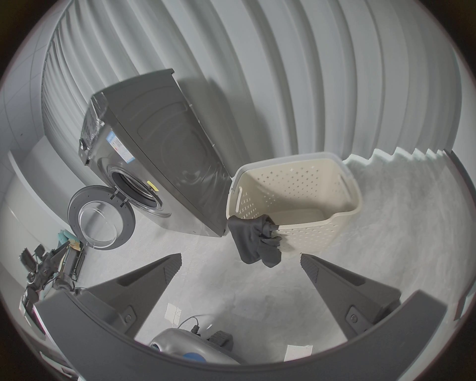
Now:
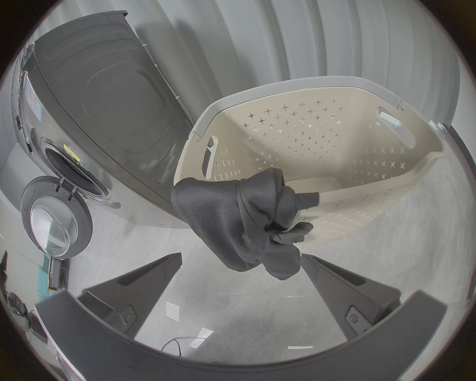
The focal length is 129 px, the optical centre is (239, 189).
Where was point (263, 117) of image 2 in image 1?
[268, 175]
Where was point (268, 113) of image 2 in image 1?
[271, 173]
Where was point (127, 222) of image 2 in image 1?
[160, 228]
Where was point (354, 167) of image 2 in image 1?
[329, 205]
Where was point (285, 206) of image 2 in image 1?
[265, 229]
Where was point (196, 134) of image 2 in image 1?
[233, 189]
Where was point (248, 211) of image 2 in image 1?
[253, 230]
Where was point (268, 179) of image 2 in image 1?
[260, 219]
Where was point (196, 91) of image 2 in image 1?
[226, 136]
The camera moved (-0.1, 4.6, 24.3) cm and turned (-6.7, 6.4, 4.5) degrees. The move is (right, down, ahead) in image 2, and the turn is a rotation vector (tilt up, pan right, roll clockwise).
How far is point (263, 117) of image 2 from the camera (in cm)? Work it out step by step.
Match in image 1: (268, 175)
Lens distortion: too large to triangulate
Estimated depth ~ 28.4 cm
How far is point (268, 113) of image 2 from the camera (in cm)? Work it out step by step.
Match in image 1: (271, 173)
Lens distortion: too large to triangulate
Estimated depth ~ 27.5 cm
